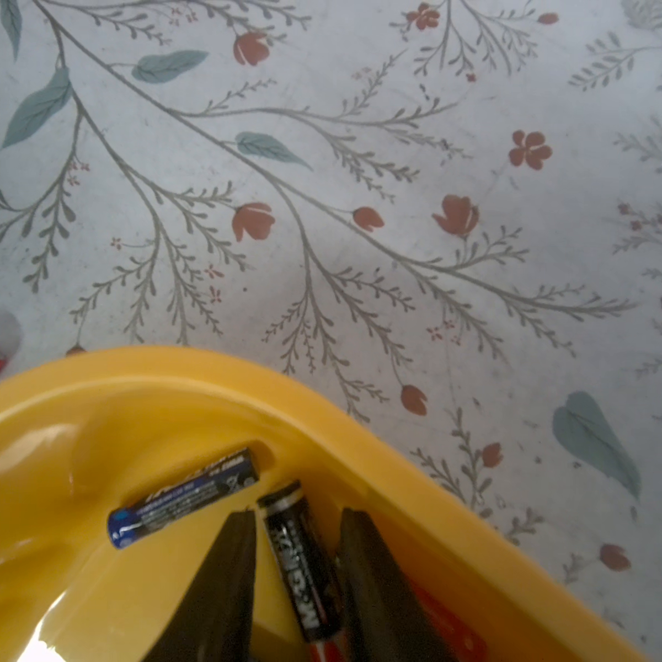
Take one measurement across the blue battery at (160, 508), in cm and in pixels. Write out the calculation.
True size ≈ 4.4 cm
Opposite edges: (108, 535), (252, 464)
Size in pixels = √((252 - 108)² + (535 - 464)²) = 161 px
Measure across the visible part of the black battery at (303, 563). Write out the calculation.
True size ≈ 1.3 cm
Opposite edges: (280, 572), (325, 555)
Size in pixels = √((325 - 280)² + (572 - 555)²) = 48 px
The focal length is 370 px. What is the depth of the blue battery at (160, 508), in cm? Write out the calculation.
Depth = focal length × true size / size in pixels = 370 × 4.4 / 161 = 10.1 cm
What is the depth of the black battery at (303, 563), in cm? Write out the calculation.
Depth = focal length × true size / size in pixels = 370 × 1.3 / 48 = 10.0 cm
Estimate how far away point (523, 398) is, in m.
0.121
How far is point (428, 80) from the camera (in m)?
0.153
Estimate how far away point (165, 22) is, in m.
0.161
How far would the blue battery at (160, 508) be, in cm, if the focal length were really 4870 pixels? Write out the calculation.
Depth = focal length × true size / size in pixels = 4870 × 4.4 / 161 = 133.1 cm
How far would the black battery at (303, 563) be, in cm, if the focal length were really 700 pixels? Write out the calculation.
Depth = focal length × true size / size in pixels = 700 × 1.3 / 48 = 19.0 cm
